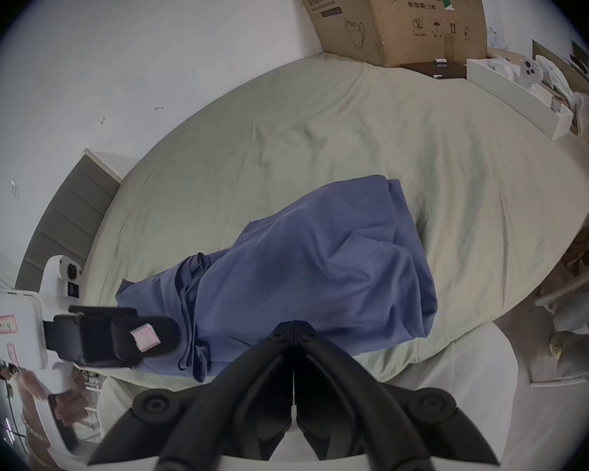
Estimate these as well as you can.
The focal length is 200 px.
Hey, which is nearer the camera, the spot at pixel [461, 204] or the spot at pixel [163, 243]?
the spot at pixel [461, 204]
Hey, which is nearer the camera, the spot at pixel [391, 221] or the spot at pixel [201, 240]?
the spot at pixel [391, 221]
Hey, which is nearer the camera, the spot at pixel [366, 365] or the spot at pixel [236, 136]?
the spot at pixel [366, 365]
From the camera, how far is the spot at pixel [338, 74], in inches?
around 17.7 inches
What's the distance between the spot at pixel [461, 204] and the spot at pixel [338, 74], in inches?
around 20.7 inches
